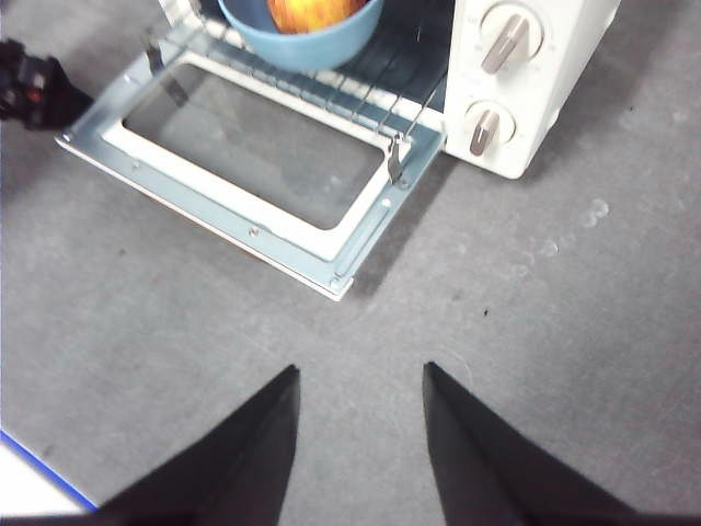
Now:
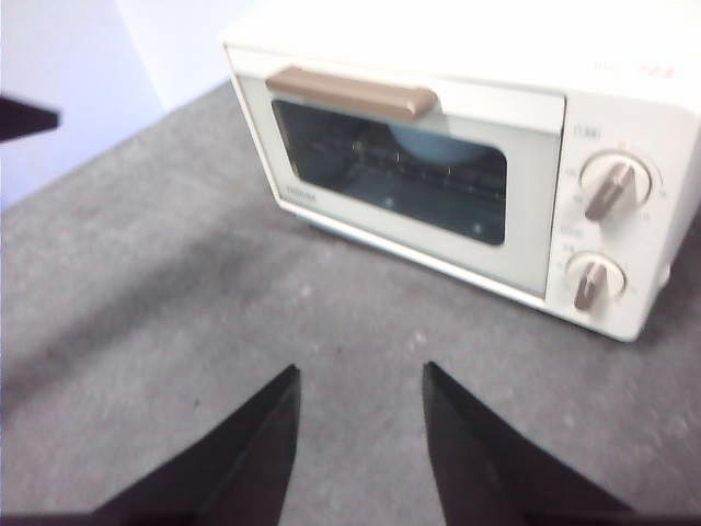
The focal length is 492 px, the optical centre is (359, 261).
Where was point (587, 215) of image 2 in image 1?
[483, 67]
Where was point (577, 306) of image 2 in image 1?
[472, 151]
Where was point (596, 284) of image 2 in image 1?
[489, 131]
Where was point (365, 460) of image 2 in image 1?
[290, 296]
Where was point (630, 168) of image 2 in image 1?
[524, 20]
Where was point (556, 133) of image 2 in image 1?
out of view
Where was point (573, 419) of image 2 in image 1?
[465, 248]
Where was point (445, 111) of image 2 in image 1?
out of view
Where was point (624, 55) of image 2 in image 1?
out of view
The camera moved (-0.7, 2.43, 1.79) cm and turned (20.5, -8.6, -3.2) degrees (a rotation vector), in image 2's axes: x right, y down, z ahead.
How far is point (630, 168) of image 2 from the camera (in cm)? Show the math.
Match in image 1: (524, 20)
Lens distortion: small
With the camera's turn undone = (524, 20) rotated by (-20.5, 8.6, 3.2) degrees = (598, 216)
Disparity in y = 216 − 168 = 48 px
Pixels from centre = 216 − 261 = -45 px
Depth = (focal length × move down − pixels from centre × move ahead) ÷ disparity = (492 × 2.43 − (-45) × 1.79) ÷ 48 = (1195.56 − (-80.55)) ÷ 48 = 1276.11 ÷ 48 = 26.6 cm
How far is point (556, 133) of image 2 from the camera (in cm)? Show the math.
Match in image 1: out of view, so can't triangulate
Depth by eye ≈ 27.9 cm
